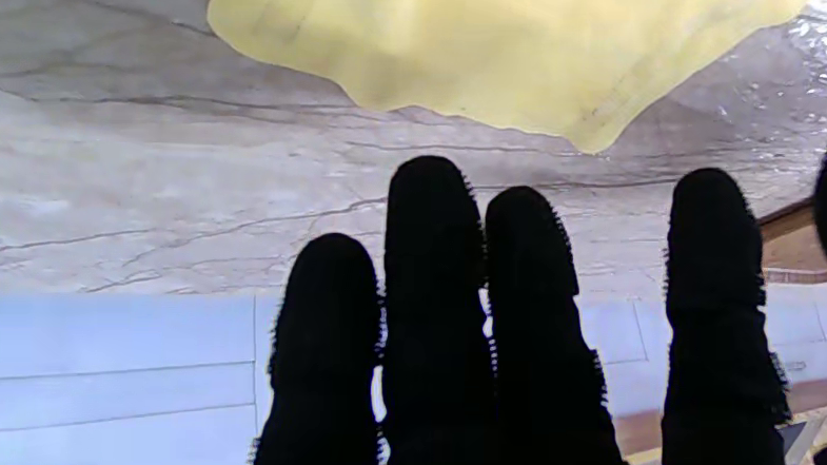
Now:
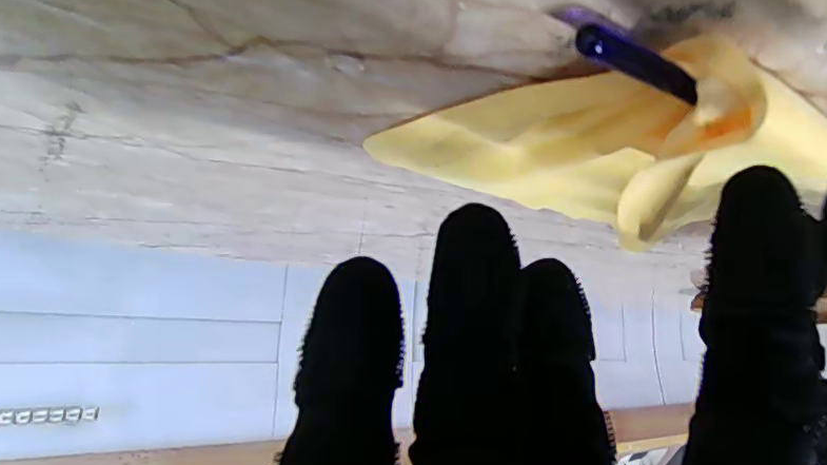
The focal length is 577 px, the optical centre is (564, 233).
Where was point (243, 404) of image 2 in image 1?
[217, 454]
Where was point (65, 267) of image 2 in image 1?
[6, 327]
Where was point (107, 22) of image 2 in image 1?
out of view
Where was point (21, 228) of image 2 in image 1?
out of view
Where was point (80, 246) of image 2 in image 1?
[21, 304]
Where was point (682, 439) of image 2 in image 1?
hidden
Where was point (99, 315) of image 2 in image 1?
[48, 375]
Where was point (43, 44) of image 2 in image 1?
out of view
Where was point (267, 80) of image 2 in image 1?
out of view
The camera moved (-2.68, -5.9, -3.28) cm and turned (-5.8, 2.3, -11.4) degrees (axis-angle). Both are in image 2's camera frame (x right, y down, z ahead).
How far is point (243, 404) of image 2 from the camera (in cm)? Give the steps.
Same point in image 1: (217, 454)
Lens distortion: small
With the camera's turn undone = (217, 454) rotated by (5.8, -2.3, 11.4) degrees = (163, 320)
Parallax in y = 320 - 404 = -84 px
Pixels from centre = 320 - 233 = 87 px
Depth = (focal length · move down - pixels from centre · move ahead) / parallax = (577 · (-5.9) - 87 · (-3.28)) / (-84) = (-3404.3 - (-285.36)) / (-84) = -3118.94 / (-84) = 37.1 cm
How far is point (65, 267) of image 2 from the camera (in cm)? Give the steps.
Same point in image 1: (6, 327)
Lens distortion: too large to triangulate
Estimated depth ≈ 32.0 cm
